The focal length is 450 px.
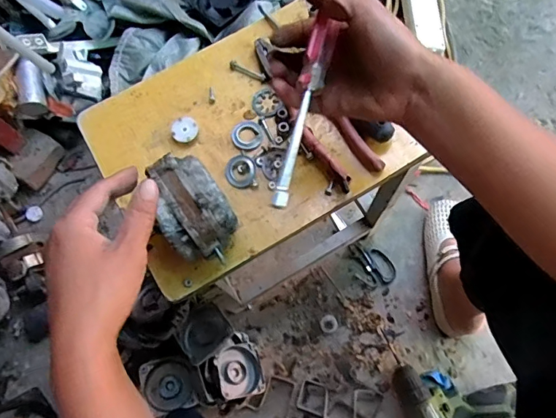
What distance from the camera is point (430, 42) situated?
993 mm

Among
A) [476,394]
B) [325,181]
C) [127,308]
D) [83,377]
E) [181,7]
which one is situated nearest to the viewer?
[83,377]

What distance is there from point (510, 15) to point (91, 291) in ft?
3.635

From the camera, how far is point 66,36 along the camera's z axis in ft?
3.040

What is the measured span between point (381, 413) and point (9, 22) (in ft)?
3.445

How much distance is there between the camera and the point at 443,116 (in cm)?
33.0

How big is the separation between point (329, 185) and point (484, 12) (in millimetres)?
844

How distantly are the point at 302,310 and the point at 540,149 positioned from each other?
0.597m

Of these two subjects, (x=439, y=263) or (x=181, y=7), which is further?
(x=181, y=7)

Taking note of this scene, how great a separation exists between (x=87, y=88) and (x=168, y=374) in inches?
22.12

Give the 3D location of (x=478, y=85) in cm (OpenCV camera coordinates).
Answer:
(14.4, -8.9, 32.6)

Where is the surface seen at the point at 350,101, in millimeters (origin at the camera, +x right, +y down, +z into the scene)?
(58, -85, 363)

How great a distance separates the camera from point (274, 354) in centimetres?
83.7

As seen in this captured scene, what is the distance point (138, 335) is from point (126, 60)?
0.556 metres

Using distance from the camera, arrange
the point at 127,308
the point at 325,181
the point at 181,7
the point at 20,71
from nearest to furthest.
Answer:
1. the point at 127,308
2. the point at 325,181
3. the point at 20,71
4. the point at 181,7

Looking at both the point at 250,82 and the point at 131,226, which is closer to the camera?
the point at 131,226

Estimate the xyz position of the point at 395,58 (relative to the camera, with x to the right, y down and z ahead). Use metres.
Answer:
(0.084, -0.106, 0.322)

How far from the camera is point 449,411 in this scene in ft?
2.457

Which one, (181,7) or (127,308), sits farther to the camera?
(181,7)

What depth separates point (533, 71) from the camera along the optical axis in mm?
995

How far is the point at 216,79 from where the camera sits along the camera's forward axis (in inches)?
19.62

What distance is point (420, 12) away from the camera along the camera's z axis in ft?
3.276

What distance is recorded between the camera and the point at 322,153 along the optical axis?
460 millimetres
